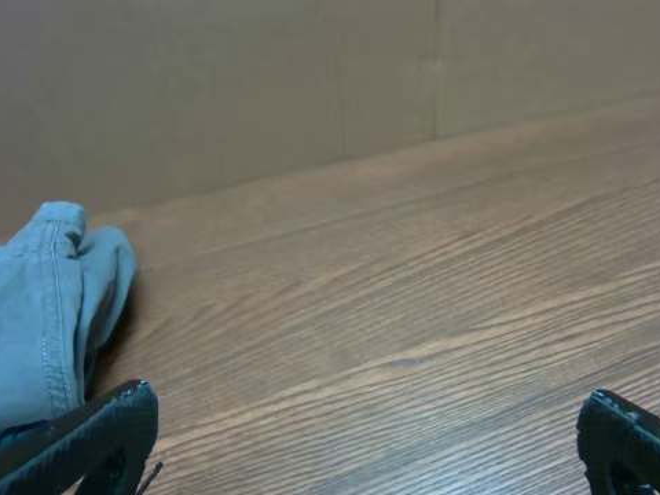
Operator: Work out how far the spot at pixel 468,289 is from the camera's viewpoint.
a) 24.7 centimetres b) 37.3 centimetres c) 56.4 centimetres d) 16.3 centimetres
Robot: b)
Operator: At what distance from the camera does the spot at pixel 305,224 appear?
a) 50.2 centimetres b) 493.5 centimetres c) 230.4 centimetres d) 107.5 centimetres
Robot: a)
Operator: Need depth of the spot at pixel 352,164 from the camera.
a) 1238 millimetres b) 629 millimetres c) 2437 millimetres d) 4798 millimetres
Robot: b)
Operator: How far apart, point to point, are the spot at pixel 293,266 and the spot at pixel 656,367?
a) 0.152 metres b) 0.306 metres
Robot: b)
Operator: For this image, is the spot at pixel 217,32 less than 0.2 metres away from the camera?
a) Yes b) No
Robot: b)
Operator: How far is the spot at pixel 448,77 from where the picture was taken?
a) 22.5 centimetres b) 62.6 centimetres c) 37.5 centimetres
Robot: b)
